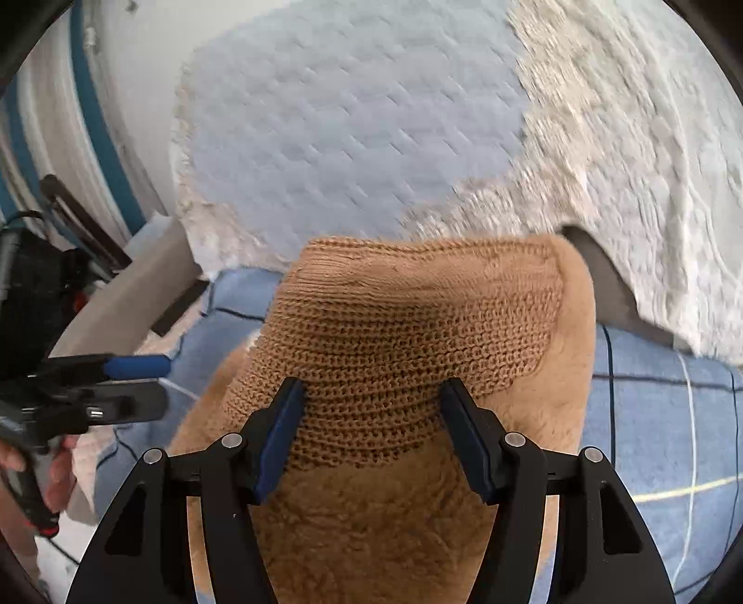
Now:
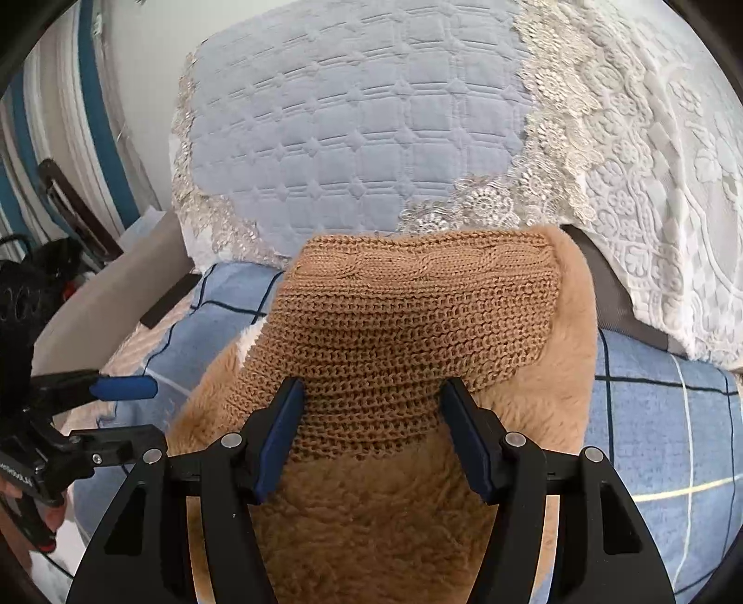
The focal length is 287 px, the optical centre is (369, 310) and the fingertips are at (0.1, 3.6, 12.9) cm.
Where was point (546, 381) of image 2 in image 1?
[542, 390]
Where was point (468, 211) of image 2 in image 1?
[468, 213]
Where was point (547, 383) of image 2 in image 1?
[543, 393]
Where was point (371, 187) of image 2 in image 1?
[370, 193]
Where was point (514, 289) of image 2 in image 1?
[516, 299]
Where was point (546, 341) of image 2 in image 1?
[544, 352]
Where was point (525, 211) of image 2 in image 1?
[526, 212]
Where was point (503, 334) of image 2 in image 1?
[502, 344]
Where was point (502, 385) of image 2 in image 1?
[499, 395]
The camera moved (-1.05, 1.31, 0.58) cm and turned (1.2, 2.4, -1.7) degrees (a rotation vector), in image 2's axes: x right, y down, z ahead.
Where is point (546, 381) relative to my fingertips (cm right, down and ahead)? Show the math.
In image 1: (542, 390)
Lens distortion: too large to triangulate
Depth ≈ 11.4 cm
Right of the camera ≈ 8.4 cm
Down from the camera ≈ 3.4 cm
From the fingertips = (right, down, depth) - fingertips = (8.4, 3.4, 11.4) - (0.1, 3.6, 12.9) = (8.3, -0.2, -1.5) cm
Between the fingers? no
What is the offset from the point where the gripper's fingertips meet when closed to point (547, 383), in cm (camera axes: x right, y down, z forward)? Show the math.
In image 1: (543, 393)
Lens distortion: too large to triangulate
Depth ≈ 11.3 cm
Right of the camera ≈ 8.4 cm
Down from the camera ≈ 3.4 cm
From the fingertips = (right, down, depth) - fingertips = (8.4, 3.4, 11.3) - (0.1, 3.6, 12.9) = (8.3, -0.2, -1.6) cm
Between the fingers? no
